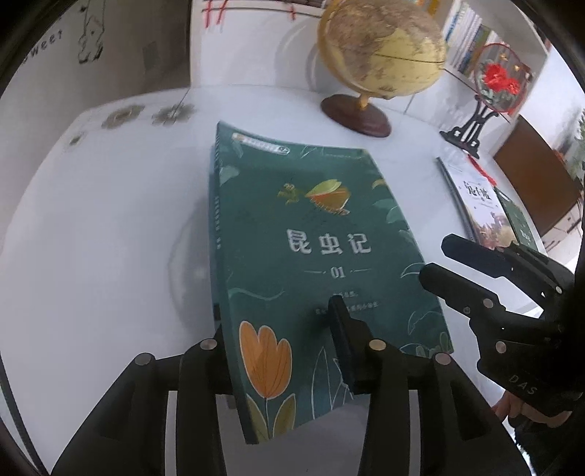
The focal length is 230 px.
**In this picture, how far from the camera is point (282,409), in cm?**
Roughly 8.5 cm.

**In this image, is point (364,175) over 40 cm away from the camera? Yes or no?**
no

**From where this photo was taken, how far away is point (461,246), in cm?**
I'd say 12.9 cm.

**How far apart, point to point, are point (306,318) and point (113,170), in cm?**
Roughly 27.7 cm.

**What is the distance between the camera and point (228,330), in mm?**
87 mm, roughly.

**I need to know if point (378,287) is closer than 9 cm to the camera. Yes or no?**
no

